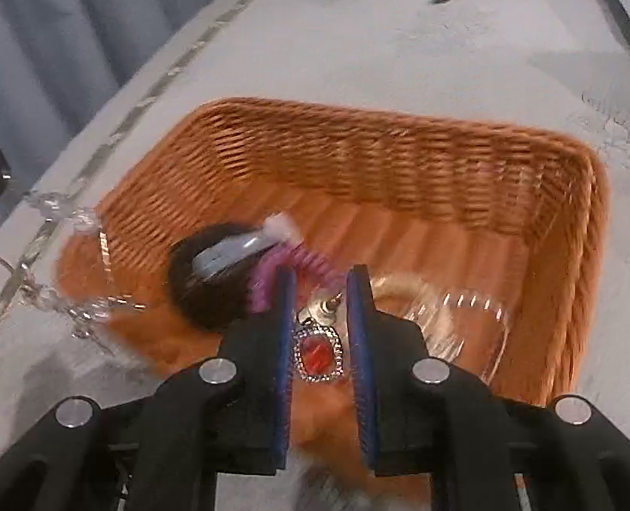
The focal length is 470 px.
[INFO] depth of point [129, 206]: 11.8 in.
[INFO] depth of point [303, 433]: 6.5 in.
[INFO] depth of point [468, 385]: 3.1 in.
